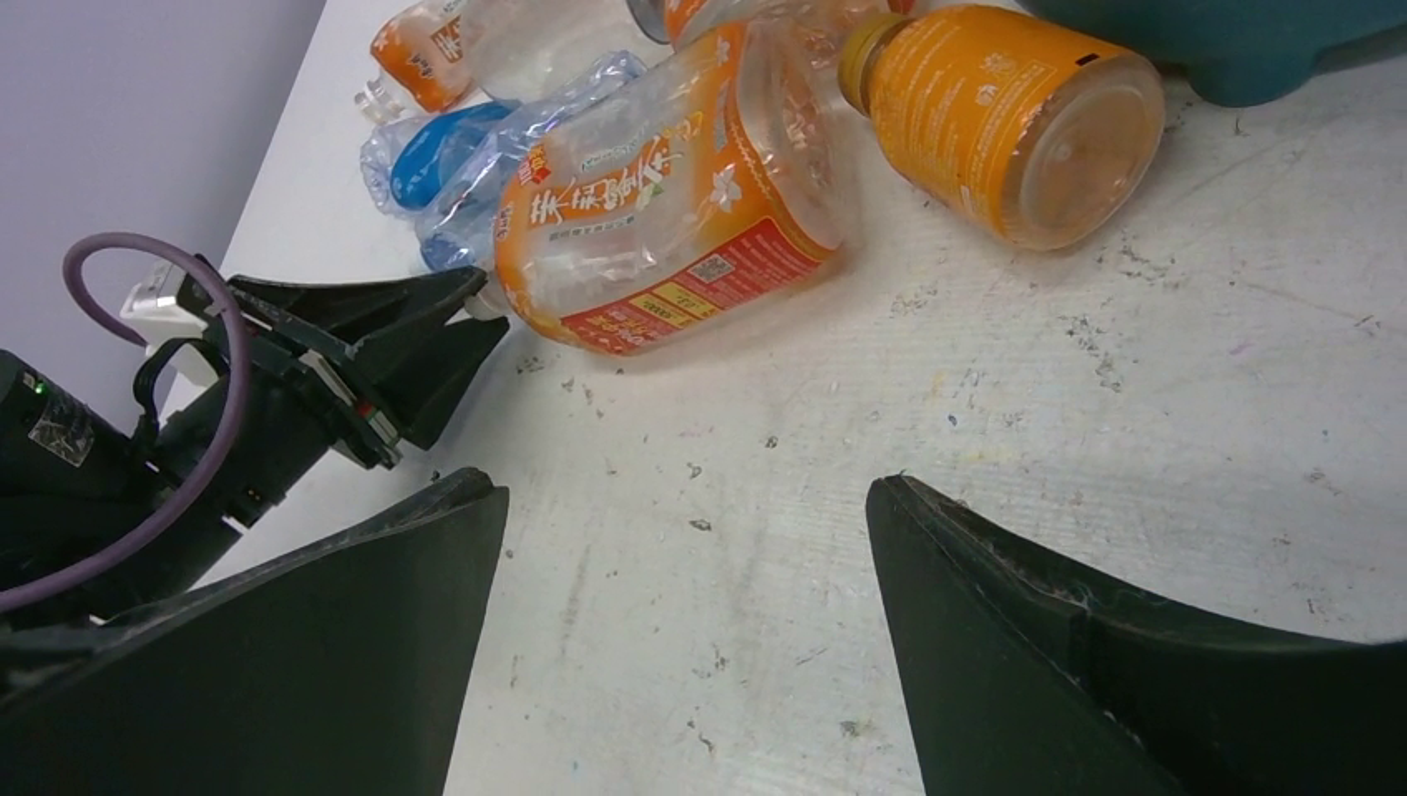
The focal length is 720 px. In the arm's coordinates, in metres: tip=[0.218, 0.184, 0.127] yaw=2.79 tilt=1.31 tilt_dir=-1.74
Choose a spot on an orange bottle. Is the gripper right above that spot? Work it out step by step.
Orange bottle: pixel (1009, 103)
Where the gripper would land: (891, 567)
Gap right in the picture ≈ 0.070 m
Gap up in the picture ≈ 0.119 m
Picture right, in the arm's axes = (cos(yaw), sin(yaw)) = (cos(2.79), sin(2.79)) = (-0.939, 0.344)
Picture up, in the arm's axes = (-sin(yaw), cos(yaw)) = (-0.344, -0.939)
Move = gap right × picture right + gap up × picture up = 0.070 × (-0.939, 0.344) + 0.119 × (-0.344, -0.939) = (-0.107, -0.088) m
New position = tip + move = (0.218, 0.184) + (-0.107, -0.088) = (0.111, 0.096) m
Length of the move = √((-0.107)² + (-0.088)²) = 0.139 m
Lined up (within 0.02 m)? 0.139 ≥ 0.02, so no
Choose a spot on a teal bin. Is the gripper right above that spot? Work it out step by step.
Teal bin: pixel (1248, 45)
Where the gripper would land: (891, 567)
Gap right in the picture ≈ 0.133 m
Gap up in the picture ≈ 0.135 m
Picture right, in the arm's axes = (cos(yaw), sin(yaw)) = (cos(2.79), sin(2.79)) = (-0.939, 0.344)
Picture up, in the arm's axes = (-sin(yaw), cos(yaw)) = (-0.344, -0.939)
Move = gap right × picture right + gap up × picture up = 0.133 × (-0.939, 0.344) + 0.135 × (-0.344, -0.939) = (-0.171, -0.081) m
New position = tip + move = (0.218, 0.184) + (-0.171, -0.081) = (0.047, 0.103) m
Length of the move = √((-0.171)² + (-0.081)²) = 0.189 m
Lined up (within 0.02 m)? 0.189 ≥ 0.02, so no
